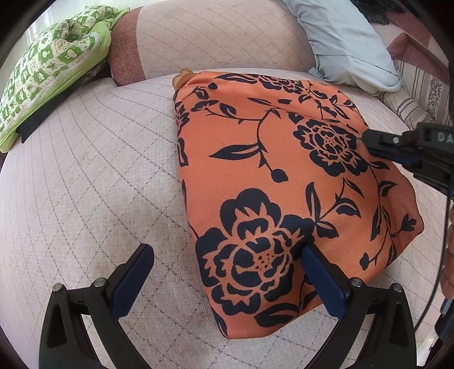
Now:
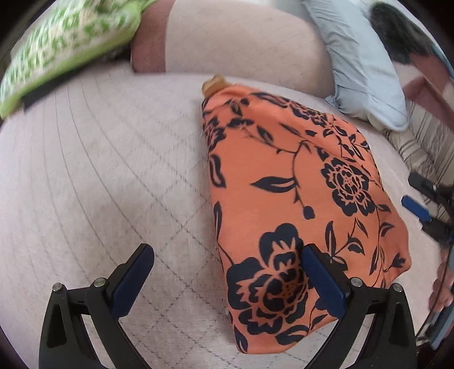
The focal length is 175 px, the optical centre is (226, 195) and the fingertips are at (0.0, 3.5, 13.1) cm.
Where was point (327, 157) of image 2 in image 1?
[300, 119]
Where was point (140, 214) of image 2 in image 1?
[125, 208]
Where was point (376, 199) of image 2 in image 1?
[370, 157]
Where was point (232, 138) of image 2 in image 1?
[195, 119]
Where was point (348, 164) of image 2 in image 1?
[329, 124]
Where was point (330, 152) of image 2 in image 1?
[308, 116]
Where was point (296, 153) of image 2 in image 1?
[262, 120]
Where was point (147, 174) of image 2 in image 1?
[129, 172]
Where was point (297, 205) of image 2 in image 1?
[264, 169]
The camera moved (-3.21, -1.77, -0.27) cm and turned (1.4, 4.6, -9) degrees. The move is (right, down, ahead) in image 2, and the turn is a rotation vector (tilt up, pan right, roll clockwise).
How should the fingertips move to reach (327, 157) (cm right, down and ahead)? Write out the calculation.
Match in image 1: (300, 119)
Lens distortion: too large to triangulate
Estimated depth ≈ 14.7 cm
Right of the camera ≈ 9.8 cm
Down from the camera ≈ -3.7 cm
From the fingertips = (right, down, depth) - fingertips = (9.8, -3.7, 14.7) - (0.0, 3.5, 13.1) = (9.8, -7.2, 1.6) cm
Is that point where the fingertips would close? no
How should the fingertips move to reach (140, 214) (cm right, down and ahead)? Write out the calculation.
Match in image 1: (125, 208)
Lens distortion: too large to triangulate
Estimated depth ≈ 14.0 cm
Right of the camera ≈ -7.6 cm
Down from the camera ≈ 1.7 cm
From the fingertips = (right, down, depth) - fingertips = (-7.6, 1.7, 14.0) - (0.0, 3.5, 13.1) = (-7.6, -1.8, 0.9) cm
Is that point where the fingertips would close? no
